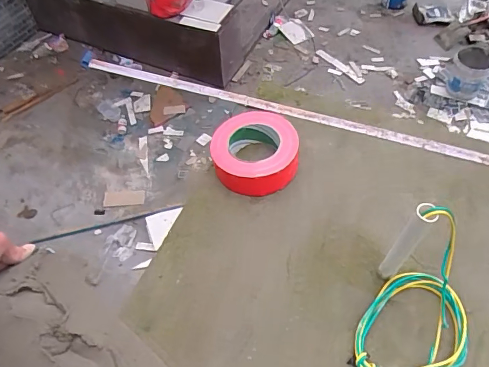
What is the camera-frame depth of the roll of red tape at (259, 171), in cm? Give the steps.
Edges: (209, 152), (298, 152)
Real span across the line of sight ≈ 13.6 cm
Span in the image = 298 − 209 = 89 px
Focal length ≈ 420 px
Depth = focal length × real span / span in the image = 420 × 13.6 / 89 = 64.2 cm
